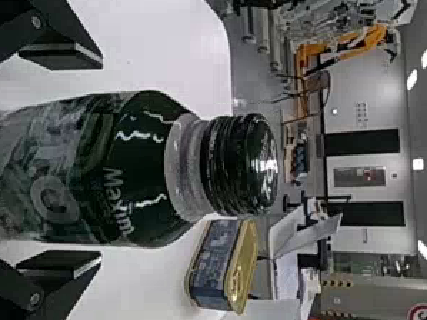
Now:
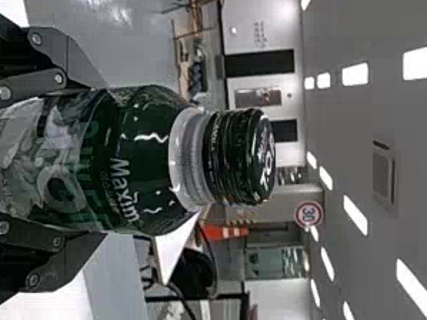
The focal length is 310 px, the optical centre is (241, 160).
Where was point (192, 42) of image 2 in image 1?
[297, 126]
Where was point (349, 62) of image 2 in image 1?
out of view
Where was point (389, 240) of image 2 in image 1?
out of view
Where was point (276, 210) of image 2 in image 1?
[380, 306]
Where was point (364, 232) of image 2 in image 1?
out of view
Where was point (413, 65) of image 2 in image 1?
out of view
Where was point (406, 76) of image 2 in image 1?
out of view
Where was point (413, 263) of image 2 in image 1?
out of view
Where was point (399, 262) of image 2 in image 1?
out of view
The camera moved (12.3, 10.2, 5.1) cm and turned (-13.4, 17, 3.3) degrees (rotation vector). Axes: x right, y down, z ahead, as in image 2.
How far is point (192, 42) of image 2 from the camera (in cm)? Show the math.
In image 1: (297, 126)
Lens distortion: small
With the camera's turn undone = (297, 126) rotated by (13.4, -17, -3.3) degrees = (200, 49)
Parallax in x = 200 - 192 = 8 px, too small to triangulate
Estimated depth ≈ 527.6 cm
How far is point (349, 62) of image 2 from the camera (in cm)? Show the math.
In image 1: out of view, so can't triangulate
Estimated depth ≈ 544.8 cm
